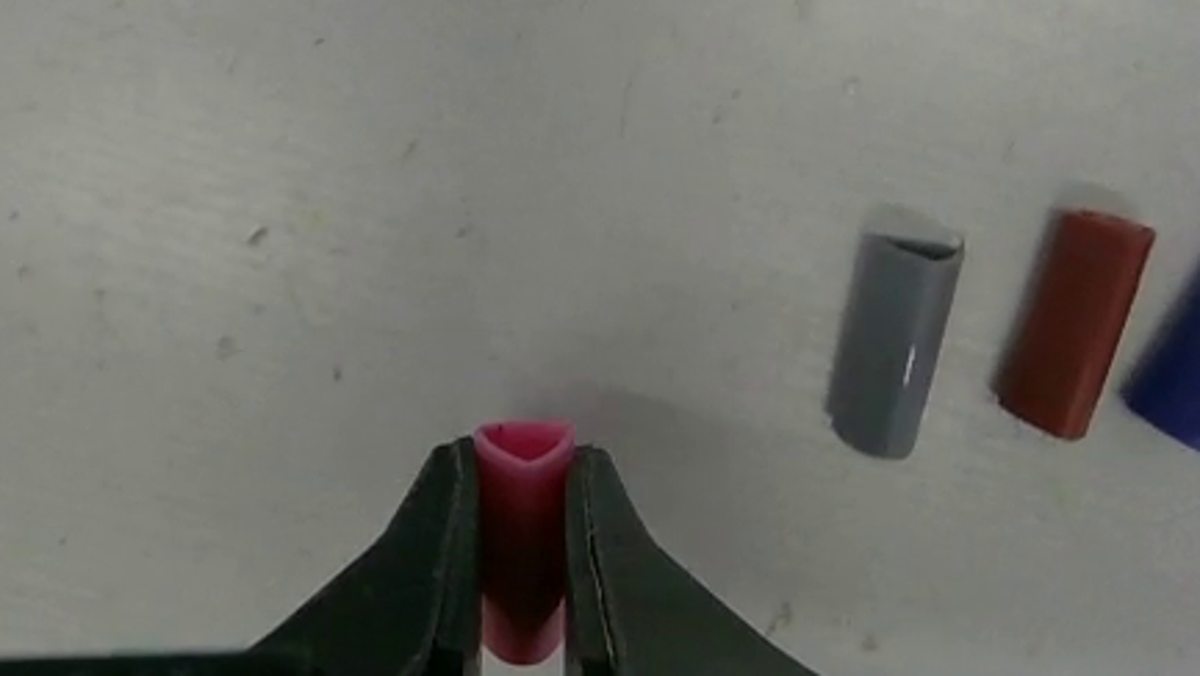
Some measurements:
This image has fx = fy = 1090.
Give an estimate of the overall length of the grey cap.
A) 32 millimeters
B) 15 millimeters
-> A) 32 millimeters
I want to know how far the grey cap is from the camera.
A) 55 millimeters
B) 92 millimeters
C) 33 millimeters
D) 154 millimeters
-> D) 154 millimeters
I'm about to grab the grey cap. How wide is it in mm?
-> 13 millimeters.
